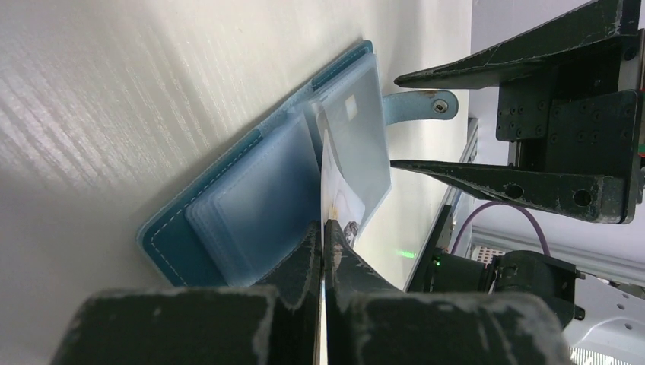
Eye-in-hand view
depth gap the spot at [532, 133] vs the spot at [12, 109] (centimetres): 13
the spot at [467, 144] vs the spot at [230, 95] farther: spot at [467, 144]
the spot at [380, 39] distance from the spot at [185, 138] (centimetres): 15
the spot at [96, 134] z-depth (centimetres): 8
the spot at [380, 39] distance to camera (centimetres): 21
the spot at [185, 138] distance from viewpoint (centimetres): 10
